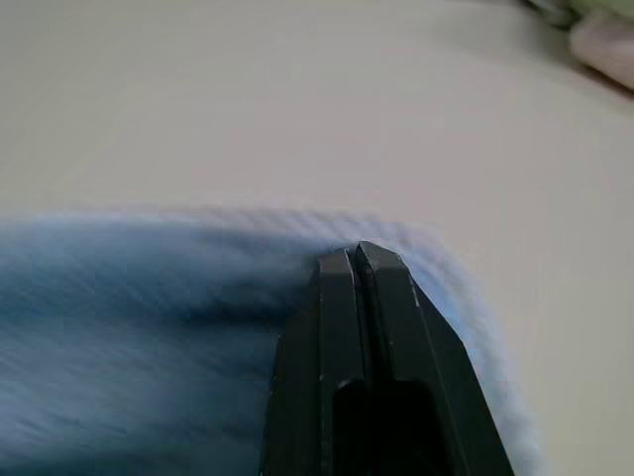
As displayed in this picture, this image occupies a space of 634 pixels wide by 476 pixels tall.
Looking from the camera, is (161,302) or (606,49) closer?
(161,302)

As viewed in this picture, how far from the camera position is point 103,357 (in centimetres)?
8.2

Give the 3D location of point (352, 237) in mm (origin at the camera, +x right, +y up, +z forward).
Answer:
(10, 0, 102)

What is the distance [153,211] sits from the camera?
0.10 metres

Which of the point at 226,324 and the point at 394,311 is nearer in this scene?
the point at 394,311

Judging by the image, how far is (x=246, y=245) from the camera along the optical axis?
9.6 centimetres

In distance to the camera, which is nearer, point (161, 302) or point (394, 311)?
point (394, 311)

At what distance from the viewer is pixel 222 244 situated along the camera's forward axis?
9.5cm

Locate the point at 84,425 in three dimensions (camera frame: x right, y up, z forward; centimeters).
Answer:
(-4.5, -3.7, 7.5)

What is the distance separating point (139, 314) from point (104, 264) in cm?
1.4

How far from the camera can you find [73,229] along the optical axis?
0.09m

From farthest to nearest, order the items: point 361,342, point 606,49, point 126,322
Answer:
point 606,49, point 126,322, point 361,342

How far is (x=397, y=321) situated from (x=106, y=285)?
6.4 cm

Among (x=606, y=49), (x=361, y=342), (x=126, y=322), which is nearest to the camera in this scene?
(x=361, y=342)

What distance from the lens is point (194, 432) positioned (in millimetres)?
75

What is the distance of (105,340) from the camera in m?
0.08

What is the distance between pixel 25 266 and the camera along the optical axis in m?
0.09

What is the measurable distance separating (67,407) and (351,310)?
60mm

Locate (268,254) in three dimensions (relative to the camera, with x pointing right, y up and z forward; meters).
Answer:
(-0.011, -0.004, 0.096)

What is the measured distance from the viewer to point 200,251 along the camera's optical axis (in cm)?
9.3

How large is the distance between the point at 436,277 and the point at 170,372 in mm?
67

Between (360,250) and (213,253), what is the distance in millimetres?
35
